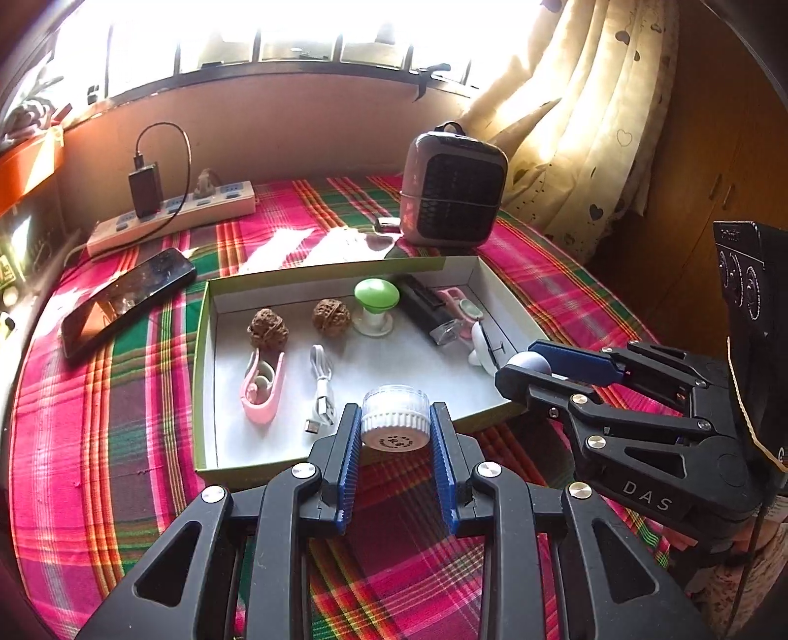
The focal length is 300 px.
[request] Is the black phone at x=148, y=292 farther from the camera than the white ribbed cap at x=395, y=412? Pick farther if so, closer if not.
A) farther B) closer
[reply] A) farther
[request] Would a robot that picked up the white ribbed cap at x=395, y=412 and carried it to the pink clip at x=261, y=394 need to move it farther from the camera or closer to the camera?
A) closer B) farther
[reply] B) farther
[request] Horizontally in the photo, is the path from the black phone to the white ribbed cap at x=395, y=412 to the right or to the left?
A) left B) right
[reply] B) right
[request] Can you tell me if the white ribbed cap at x=395, y=412 is right or left of the pink clip in this shot?
A) left B) right
[reply] B) right
[request] Is the white ribbed cap at x=395, y=412 too wide to fit between the fingers when they open to 1 cm?
A) No B) Yes
[reply] B) Yes
[request] Say whether the black phone appears up or down from the white ribbed cap at x=395, y=412 in the image.
A) up B) down
[reply] A) up
[request] The black phone won't move. To reach it, does the pink clip go up or down in the image?
A) down B) up
[reply] B) up
